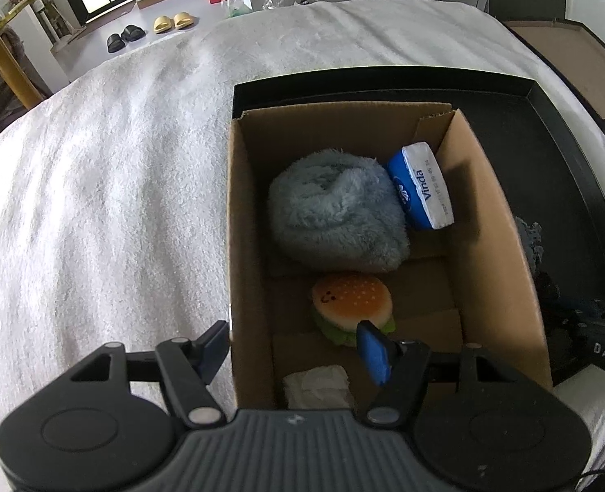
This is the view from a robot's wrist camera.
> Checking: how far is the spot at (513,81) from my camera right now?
I'd estimate 29.1 centimetres.
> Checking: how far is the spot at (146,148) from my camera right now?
I'd estimate 31.3 centimetres.
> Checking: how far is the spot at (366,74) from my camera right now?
I'd estimate 29.5 centimetres.
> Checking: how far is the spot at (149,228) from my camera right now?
I'd estimate 25.8 centimetres.
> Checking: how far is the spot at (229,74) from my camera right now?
I'd estimate 36.1 centimetres.
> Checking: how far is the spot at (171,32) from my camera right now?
I'd estimate 127.6 centimetres.
